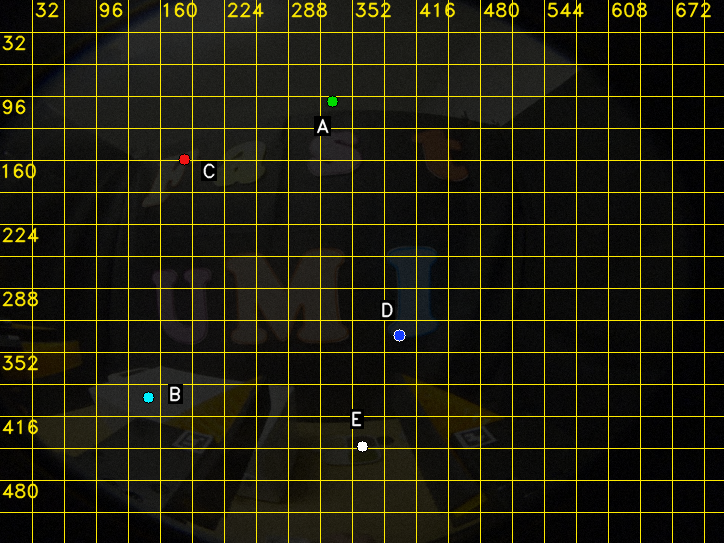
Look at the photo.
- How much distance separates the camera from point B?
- Point B lies at roughly 0.278 m from the camera.
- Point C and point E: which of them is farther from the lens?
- For point C versus point E, the deeper object is point C.
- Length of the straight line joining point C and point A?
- A string stretched from point C to point A would measure 1.384 m.
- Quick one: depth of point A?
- The z-distance from the camera to point A is 1.512 m.
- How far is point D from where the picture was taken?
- The range from the camera to point D is 0.709 m.
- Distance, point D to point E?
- The 3D distance between point D and point E comes to 0.403 m.
